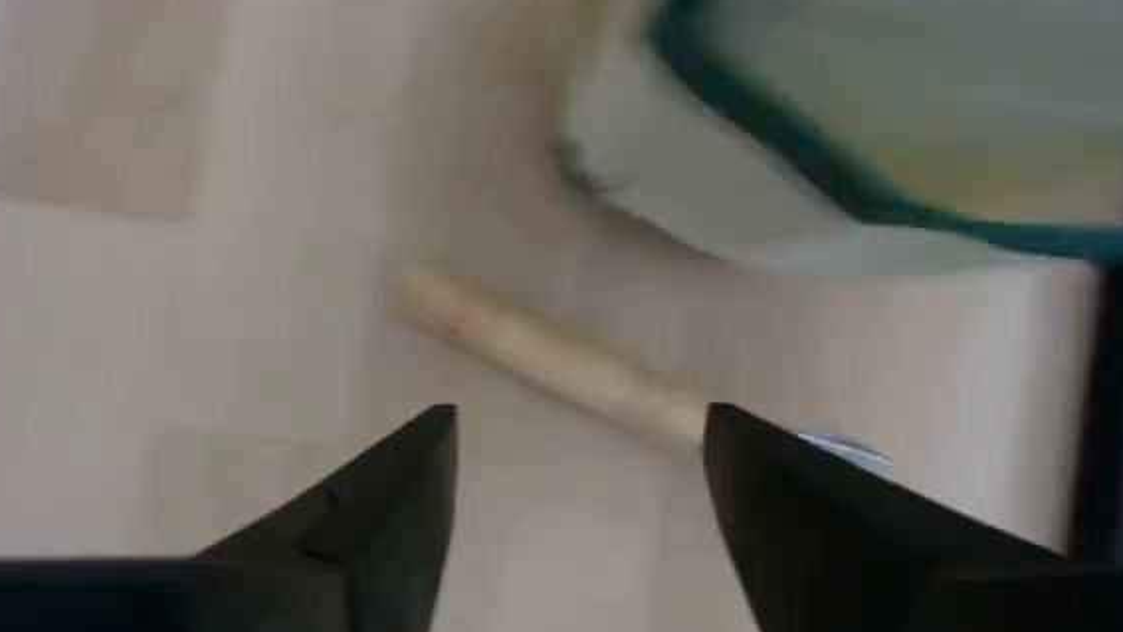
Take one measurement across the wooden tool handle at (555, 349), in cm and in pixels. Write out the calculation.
Actual span ~ 1.8 cm
Opposite edges: (538, 386), (565, 329)
Span in pixels = sqrt((565 - 538)**2 + (386 - 329)**2) = 63 px
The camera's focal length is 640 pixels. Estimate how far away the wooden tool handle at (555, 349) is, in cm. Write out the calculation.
Distance from the camera = focal length * actual span / span in pixels = 640 * 1.8 / 63 = 18.3 cm
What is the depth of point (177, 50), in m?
0.162
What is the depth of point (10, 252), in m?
0.153
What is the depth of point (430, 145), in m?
0.176
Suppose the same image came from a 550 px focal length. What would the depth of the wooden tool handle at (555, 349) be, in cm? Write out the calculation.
Distance from the camera = focal length * actual span / span in pixels = 550 * 1.8 / 63 = 15.7 cm
